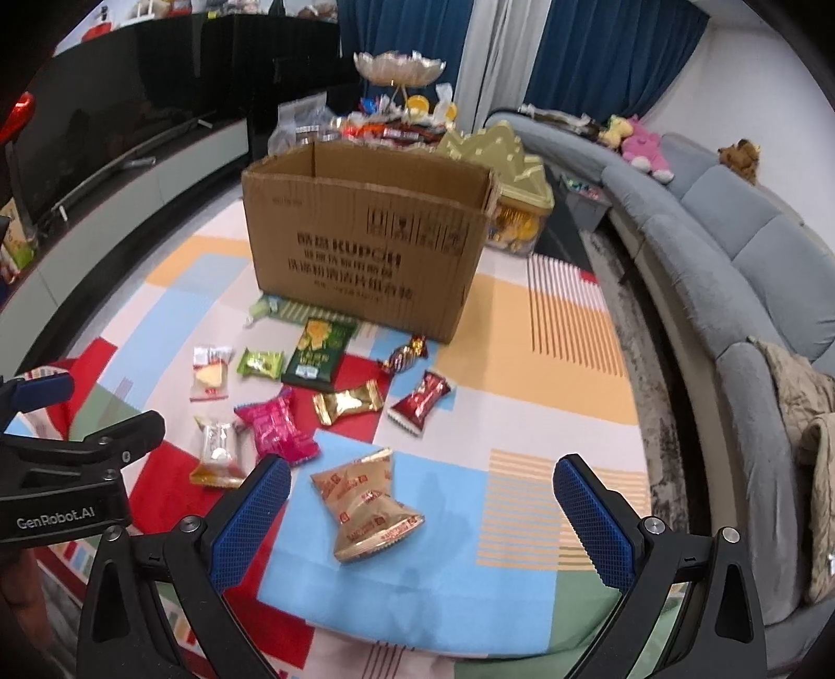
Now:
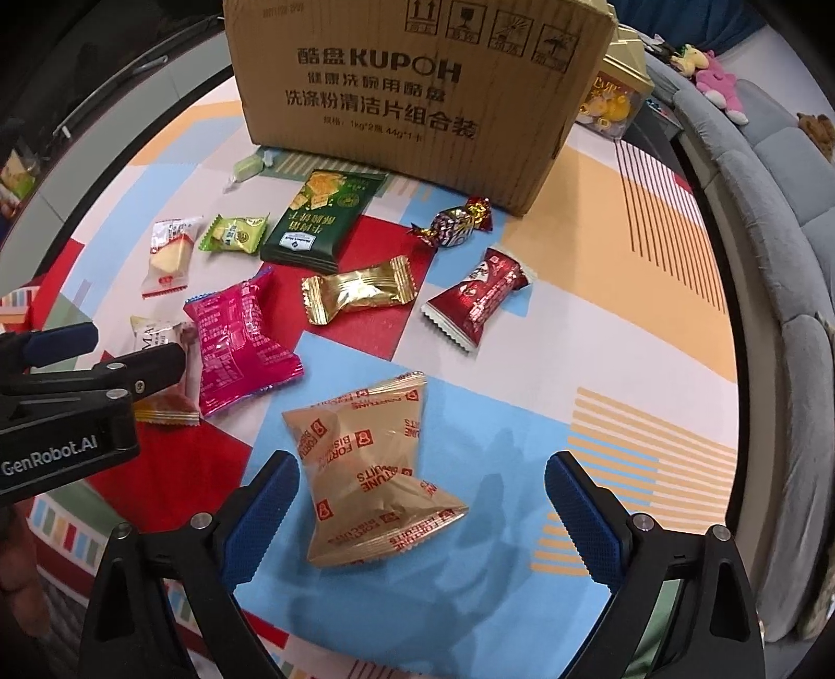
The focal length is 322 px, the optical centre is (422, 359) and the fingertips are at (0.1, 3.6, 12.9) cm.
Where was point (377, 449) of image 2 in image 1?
[370, 484]
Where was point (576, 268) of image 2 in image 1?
[486, 374]
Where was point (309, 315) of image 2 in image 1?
[320, 418]
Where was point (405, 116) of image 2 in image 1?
[368, 285]
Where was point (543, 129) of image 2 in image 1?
[452, 290]
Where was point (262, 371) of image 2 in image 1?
[297, 451]
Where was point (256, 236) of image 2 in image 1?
[276, 366]
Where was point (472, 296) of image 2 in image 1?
[416, 402]
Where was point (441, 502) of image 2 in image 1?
[408, 511]
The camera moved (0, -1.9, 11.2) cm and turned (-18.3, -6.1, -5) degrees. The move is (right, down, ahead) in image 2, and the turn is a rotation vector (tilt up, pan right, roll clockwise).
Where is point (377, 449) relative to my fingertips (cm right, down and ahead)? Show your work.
In image 1: (370, 484)
Lens distortion: too large to triangulate
Estimated depth ≈ 11.1 cm
Right of the camera = (x − centre x) × depth / focal length = (377 − 422) × 11.1 / 322 = -1.6 cm
Down from the camera = (y − centre y) × depth / focal length = (449 − 359) × 11.1 / 322 = 3.1 cm
Offset = (right, down, depth) − fingertips = (-1.6, 3.1, 11.1) − (0.1, 3.6, 12.9) = (-1.7, -0.5, -1.8) cm
Between the fingers? yes
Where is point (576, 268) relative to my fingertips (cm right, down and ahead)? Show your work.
In image 1: (486, 374)
Lens distortion: too large to triangulate
Estimated depth ≈ 19.2 cm
Right of the camera ≈ 10.3 cm
Down from the camera ≈ -6.1 cm
Offset = (right, down, depth) − fingertips = (10.3, -6.1, 19.2) − (0.1, 3.6, 12.9) = (10.2, -9.7, 6.3) cm
Between the fingers? no
